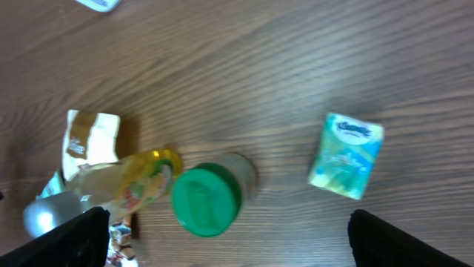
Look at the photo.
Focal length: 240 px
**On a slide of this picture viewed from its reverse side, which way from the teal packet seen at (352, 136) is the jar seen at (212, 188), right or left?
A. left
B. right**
B

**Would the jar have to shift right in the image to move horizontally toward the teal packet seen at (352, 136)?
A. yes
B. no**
A

